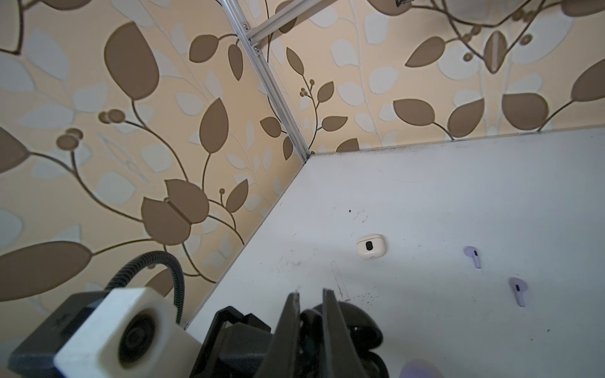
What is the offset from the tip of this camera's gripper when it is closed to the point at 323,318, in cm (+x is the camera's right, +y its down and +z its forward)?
(0.6, -0.3, -1.5)

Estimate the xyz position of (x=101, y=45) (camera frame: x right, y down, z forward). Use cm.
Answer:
(-42.0, -25.8, 42.7)

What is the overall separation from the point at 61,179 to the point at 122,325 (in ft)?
1.58

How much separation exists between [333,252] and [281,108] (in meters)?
0.54

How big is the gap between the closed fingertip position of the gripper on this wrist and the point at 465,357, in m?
0.30

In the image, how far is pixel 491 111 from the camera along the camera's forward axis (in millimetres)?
501

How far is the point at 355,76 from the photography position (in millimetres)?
602

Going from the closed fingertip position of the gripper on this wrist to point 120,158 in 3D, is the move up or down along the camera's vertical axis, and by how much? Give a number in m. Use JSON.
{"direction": "up", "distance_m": 0.100}

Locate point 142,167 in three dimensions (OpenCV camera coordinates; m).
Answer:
(-0.379, -0.033, 0.480)

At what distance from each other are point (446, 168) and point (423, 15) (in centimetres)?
31.6

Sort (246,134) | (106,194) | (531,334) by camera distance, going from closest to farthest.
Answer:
(531,334) → (106,194) → (246,134)

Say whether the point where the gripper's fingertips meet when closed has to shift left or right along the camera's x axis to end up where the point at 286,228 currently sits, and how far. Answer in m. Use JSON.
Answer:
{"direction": "left", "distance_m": 0.064}

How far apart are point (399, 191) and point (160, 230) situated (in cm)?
57.7

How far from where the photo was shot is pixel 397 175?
1.803 feet

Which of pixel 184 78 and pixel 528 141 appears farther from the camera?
pixel 184 78

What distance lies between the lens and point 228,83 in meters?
0.65

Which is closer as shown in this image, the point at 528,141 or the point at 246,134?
the point at 528,141

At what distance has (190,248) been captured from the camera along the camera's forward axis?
1.840ft

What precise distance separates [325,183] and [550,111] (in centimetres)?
52.7

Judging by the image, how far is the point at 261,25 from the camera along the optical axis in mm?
619

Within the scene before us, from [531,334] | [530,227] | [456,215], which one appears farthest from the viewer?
[456,215]

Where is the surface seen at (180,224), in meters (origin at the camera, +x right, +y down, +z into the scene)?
(-0.331, 0.099, 0.540)

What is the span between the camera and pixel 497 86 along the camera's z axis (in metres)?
0.47

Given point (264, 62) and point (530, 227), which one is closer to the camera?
point (530, 227)

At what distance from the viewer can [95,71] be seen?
420mm

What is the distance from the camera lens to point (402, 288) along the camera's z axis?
1.153 ft

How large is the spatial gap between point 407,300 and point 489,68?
0.48 metres
